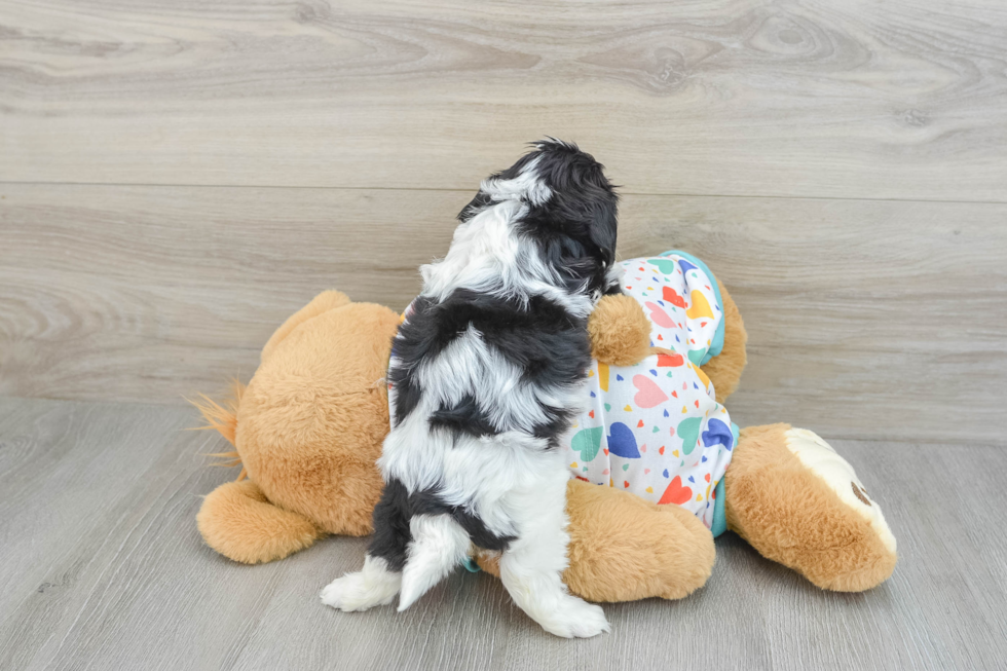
**Could you tell me whether the black and white puppy located at column 494, row 394 would fit into a gap 50 mm wide? Answer yes or no.**
no

**What depth does the camera see the black and white puppy located at column 494, row 394 at in mm?**
528

